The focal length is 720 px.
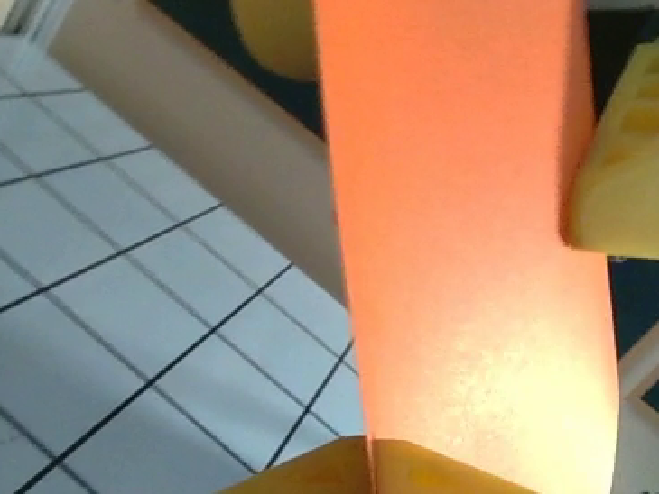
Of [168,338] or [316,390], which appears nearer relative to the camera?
[168,338]

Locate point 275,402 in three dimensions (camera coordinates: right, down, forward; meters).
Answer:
(-0.042, 0.122, 0.569)

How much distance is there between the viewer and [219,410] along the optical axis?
1.714ft

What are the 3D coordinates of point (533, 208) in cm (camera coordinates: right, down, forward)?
(3.8, -0.7, 13.2)

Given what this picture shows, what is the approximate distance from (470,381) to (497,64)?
5.3cm

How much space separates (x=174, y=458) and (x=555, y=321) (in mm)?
370

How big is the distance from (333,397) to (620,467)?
37.8cm

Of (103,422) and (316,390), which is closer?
(103,422)

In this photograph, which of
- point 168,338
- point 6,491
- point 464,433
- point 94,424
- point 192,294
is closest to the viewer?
point 464,433

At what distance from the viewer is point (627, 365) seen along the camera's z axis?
748mm

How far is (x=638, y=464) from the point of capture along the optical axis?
779mm

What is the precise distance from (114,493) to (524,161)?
0.363 meters

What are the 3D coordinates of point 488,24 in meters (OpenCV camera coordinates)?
(0.026, -0.037, 0.116)

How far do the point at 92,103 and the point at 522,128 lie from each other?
28.61 inches

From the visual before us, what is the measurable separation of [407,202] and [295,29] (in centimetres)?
71.5

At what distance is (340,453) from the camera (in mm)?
86

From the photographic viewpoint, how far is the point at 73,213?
59.9 cm

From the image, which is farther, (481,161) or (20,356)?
(20,356)

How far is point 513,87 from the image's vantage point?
4.87 inches

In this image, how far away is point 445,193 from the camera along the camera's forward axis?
0.109 m

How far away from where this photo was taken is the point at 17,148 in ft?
2.040

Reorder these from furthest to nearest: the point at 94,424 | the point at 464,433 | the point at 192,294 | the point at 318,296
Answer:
the point at 318,296, the point at 192,294, the point at 94,424, the point at 464,433

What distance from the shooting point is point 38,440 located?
412 millimetres
